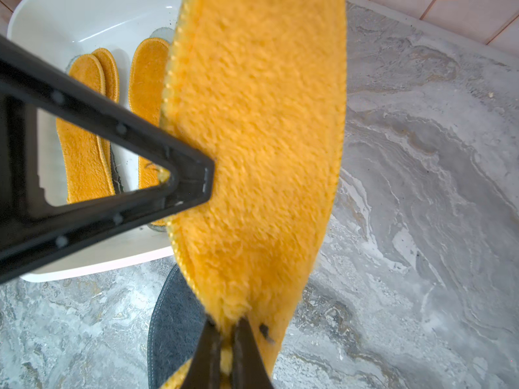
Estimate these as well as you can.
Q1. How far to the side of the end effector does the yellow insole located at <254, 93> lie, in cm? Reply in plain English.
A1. 0.8 cm to the right, roughly.

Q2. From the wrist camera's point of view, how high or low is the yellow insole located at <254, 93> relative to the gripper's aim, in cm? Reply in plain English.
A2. I'd say 8.3 cm up.

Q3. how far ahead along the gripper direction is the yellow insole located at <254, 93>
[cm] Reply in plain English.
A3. Approximately 1.8 cm.

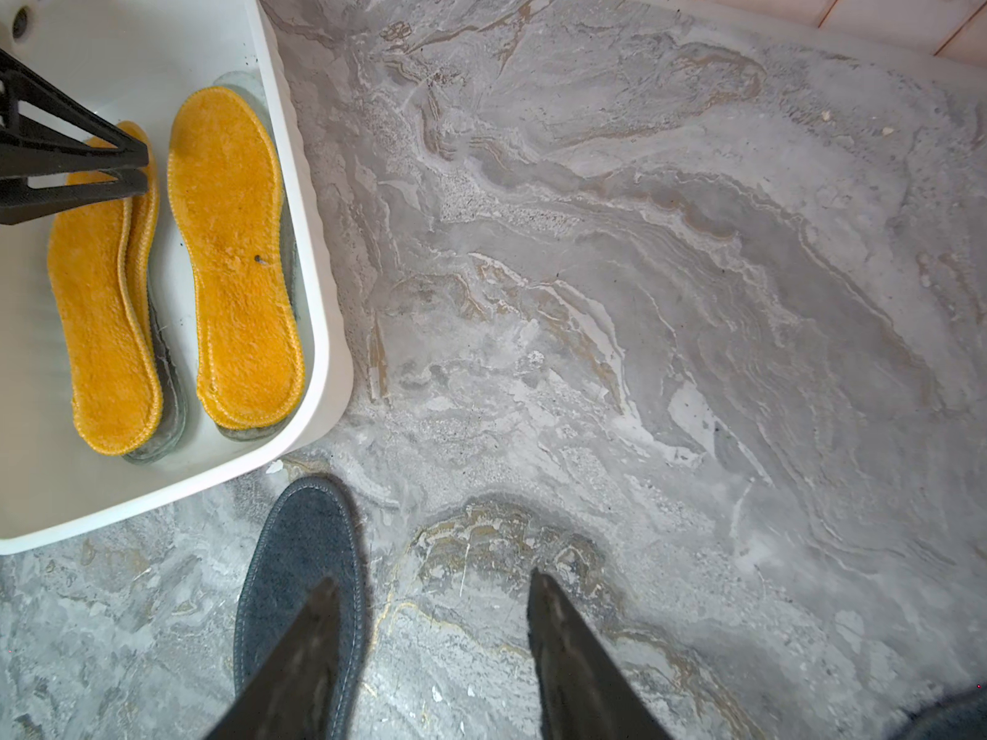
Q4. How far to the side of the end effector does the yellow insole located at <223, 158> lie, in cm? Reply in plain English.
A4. 14.8 cm to the left, roughly.

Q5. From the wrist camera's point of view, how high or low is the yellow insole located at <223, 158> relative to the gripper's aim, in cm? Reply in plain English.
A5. I'd say 8.0 cm up.

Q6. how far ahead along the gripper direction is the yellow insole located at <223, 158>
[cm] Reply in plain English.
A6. Approximately 24.4 cm.

